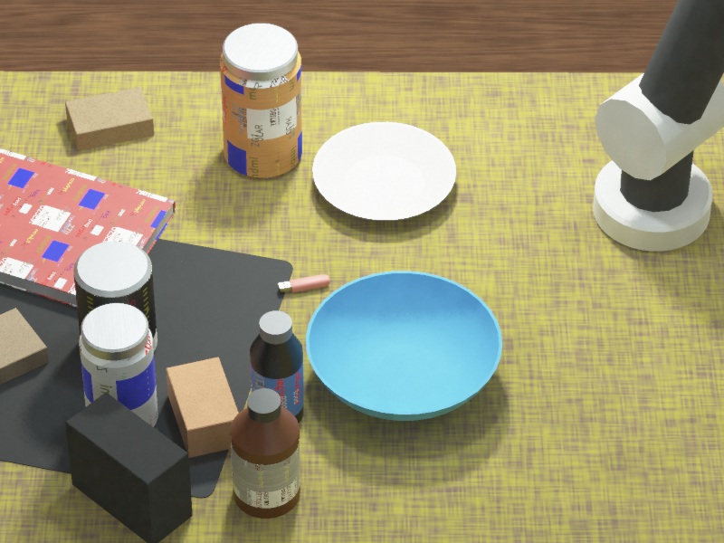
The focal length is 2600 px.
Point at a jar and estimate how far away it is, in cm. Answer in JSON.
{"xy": [119, 358], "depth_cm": 235.4}
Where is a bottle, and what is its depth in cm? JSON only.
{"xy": [265, 457], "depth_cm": 231.6}
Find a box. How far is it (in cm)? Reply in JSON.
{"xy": [109, 119], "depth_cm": 272.1}
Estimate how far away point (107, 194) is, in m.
2.65
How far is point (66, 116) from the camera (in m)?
2.75
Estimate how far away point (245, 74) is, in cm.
259.5
